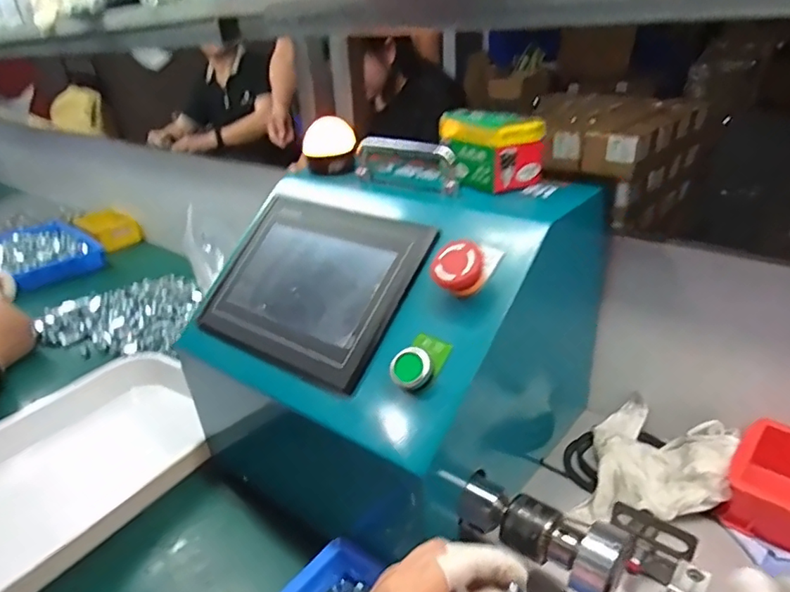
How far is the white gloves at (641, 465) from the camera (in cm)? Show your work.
Endpoints: (592, 446), (738, 446)
True size ≈ 13.4 cm
Apparent size = 738 − 592 = 146 px
Focal length ≈ 540 px
Depth = focal length × true size / apparent size = 540 × 13.4 / 146 = 49.6 cm
